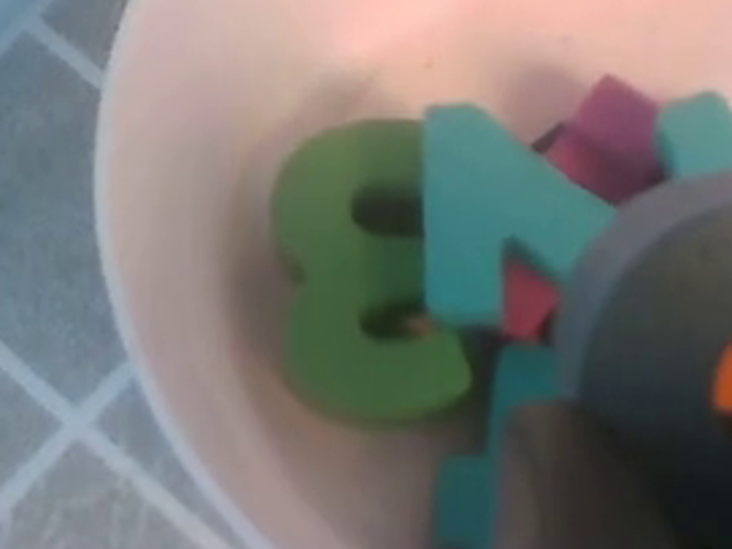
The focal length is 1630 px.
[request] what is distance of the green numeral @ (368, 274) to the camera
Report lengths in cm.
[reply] 20.6 cm or so.
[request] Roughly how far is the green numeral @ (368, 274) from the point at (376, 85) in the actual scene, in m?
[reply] Somewhere around 0.033 m.
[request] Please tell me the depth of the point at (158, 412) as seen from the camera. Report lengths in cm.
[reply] Roughly 16.7 cm from the viewpoint.
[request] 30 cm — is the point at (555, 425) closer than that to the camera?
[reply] Yes
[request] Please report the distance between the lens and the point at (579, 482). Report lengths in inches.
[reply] 4.0 in.
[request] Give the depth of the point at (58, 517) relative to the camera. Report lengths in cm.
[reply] About 21.0 cm from the camera.
